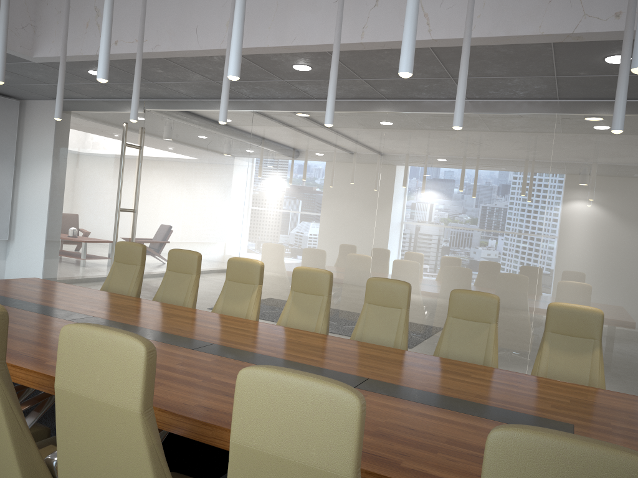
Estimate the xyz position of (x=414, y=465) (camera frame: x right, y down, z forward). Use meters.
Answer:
(0.40, 0.96, 2.33)

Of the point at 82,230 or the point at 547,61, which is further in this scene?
the point at 82,230

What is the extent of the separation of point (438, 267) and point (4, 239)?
768 cm

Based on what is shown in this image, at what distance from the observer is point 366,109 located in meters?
7.14

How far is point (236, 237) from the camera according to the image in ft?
26.2

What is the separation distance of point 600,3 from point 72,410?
4.35m

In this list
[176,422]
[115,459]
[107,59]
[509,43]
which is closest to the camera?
[115,459]

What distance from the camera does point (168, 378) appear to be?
3.16 metres

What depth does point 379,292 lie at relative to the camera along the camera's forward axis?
520cm

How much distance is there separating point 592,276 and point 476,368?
266cm

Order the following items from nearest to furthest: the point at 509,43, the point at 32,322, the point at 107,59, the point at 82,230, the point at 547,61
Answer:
1. the point at 107,59
2. the point at 32,322
3. the point at 509,43
4. the point at 547,61
5. the point at 82,230

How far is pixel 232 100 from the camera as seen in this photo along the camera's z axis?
8.01 m

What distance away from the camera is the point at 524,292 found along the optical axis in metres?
6.33

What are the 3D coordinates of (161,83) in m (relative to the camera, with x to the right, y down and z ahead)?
(-2.11, -2.09, 7.40)

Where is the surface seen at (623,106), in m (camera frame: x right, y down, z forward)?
(1.90, -0.83, 3.45)

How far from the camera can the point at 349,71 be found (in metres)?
5.90

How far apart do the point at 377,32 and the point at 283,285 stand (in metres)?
3.87

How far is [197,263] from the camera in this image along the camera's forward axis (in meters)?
6.11

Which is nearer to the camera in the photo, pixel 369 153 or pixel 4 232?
pixel 369 153

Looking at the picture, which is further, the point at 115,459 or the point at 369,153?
the point at 369,153

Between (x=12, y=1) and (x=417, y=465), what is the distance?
265 inches

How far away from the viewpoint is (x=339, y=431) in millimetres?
1622

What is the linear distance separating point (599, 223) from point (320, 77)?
11.4ft
